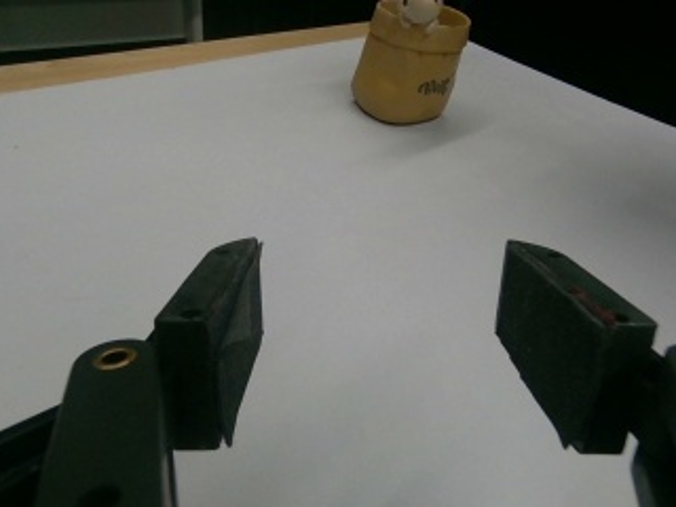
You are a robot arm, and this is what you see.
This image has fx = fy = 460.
**Question:** between the spot at pixel 653,267 and the cup which is further from camera
Tell me briefly.
**Answer:** The cup is the farther one.

